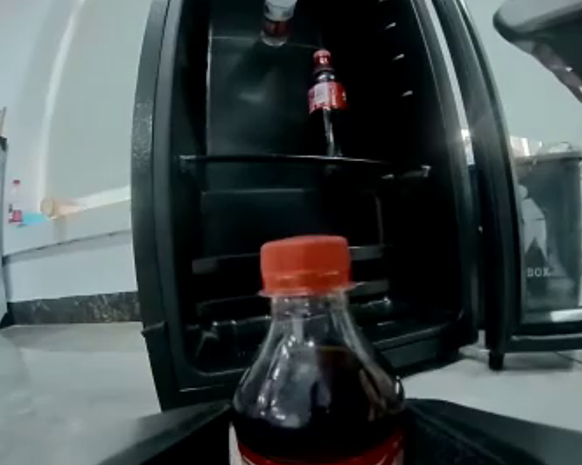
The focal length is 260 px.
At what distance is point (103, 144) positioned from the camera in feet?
3.694

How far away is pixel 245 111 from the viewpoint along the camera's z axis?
1.914 ft

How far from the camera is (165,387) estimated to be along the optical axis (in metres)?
0.197

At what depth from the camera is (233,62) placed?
1.932ft

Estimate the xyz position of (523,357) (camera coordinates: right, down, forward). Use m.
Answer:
(0.299, 0.156, 0.241)

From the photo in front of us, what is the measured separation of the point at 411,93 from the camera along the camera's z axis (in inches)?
14.16

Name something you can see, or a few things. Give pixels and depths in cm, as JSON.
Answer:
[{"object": "open black fridge", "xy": [285, 119], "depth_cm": 60.0}, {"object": "soda bottle", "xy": [317, 432], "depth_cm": 7.6}]

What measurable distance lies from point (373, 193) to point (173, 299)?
0.368 m

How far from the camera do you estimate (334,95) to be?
403mm

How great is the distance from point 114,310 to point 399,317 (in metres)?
0.900

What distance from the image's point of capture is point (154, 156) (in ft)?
0.711

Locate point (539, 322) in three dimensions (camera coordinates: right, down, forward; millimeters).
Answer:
(277, 94, 210)

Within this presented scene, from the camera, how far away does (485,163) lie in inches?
9.89

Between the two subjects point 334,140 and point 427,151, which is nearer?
point 427,151

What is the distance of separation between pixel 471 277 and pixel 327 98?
0.339m

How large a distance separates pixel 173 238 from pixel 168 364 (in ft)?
0.350

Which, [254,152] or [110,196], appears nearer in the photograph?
[254,152]

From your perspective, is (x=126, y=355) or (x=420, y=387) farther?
(x=126, y=355)
